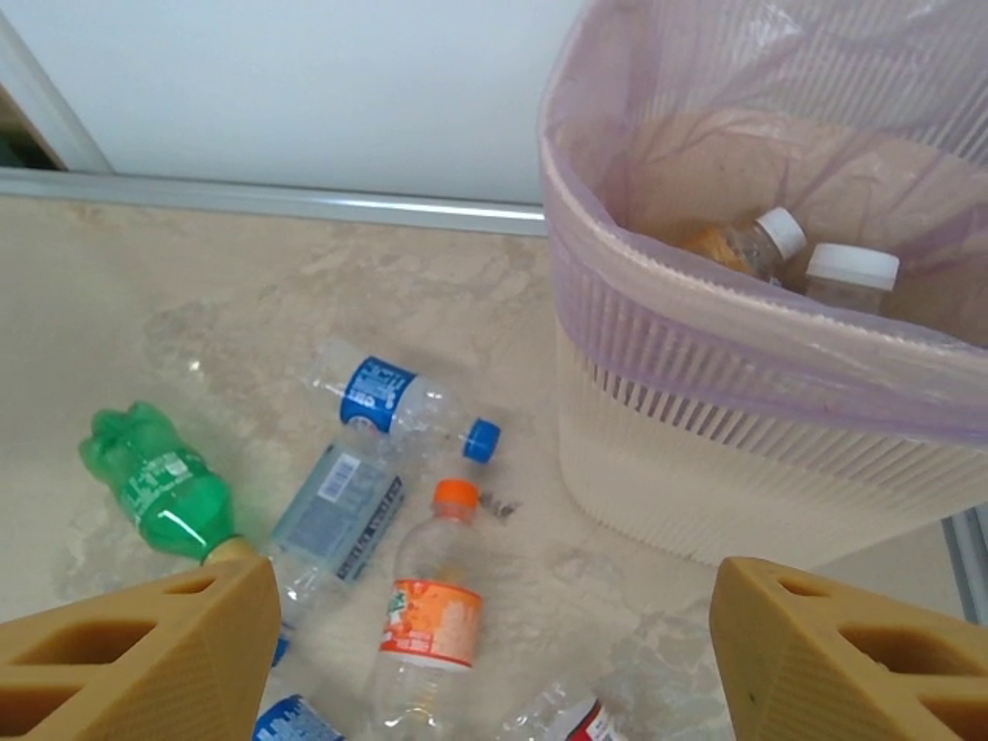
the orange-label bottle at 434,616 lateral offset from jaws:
Left by 36 millimetres.
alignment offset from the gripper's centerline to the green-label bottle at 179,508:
Left by 209 millimetres and down by 191 millimetres.
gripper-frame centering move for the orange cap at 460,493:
Left by 24 millimetres and down by 189 millimetres.
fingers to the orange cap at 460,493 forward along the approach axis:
260 millimetres.
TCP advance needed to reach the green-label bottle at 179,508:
244 millimetres.
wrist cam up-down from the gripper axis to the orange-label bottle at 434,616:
Down by 217 millimetres.
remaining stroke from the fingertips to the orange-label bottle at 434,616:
182 millimetres.
